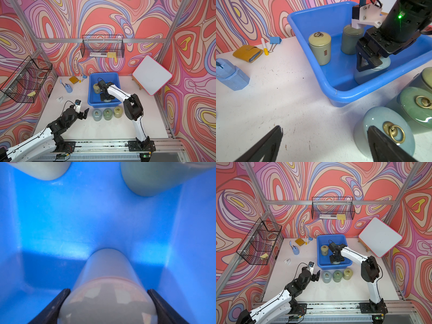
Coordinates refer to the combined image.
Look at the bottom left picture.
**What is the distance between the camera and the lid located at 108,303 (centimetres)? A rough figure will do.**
Around 6 cm.

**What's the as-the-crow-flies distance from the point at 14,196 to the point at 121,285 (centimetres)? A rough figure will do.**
Estimated: 18 cm.

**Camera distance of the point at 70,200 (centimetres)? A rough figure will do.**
That's 13 cm.

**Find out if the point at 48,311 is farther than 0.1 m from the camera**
nope

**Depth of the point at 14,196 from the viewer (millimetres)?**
134 mm.

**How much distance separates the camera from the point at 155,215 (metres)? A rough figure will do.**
Around 0.14 m.

